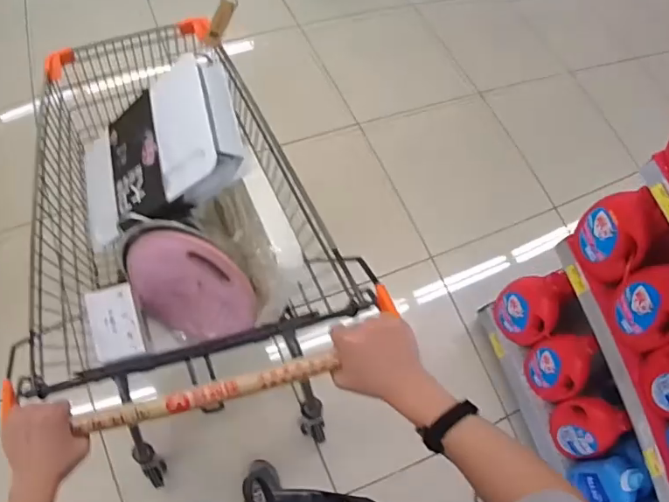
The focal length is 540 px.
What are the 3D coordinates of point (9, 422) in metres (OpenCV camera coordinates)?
(-0.365, 0.203, 0.511)

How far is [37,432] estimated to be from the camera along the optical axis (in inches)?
19.58

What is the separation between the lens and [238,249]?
107.9 cm

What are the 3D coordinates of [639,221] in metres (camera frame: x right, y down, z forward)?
(0.709, -0.059, 1.098)

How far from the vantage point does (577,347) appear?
4.287ft

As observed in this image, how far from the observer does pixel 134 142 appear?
1087 millimetres

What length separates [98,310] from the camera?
1.000m

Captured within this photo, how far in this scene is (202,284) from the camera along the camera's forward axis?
3.511 ft

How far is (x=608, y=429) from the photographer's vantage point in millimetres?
1238

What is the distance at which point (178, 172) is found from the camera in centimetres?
99.6

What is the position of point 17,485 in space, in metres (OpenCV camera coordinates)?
(-0.330, 0.259, 0.464)

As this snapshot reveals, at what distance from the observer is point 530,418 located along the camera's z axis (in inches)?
60.34

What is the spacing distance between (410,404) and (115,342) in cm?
67.5
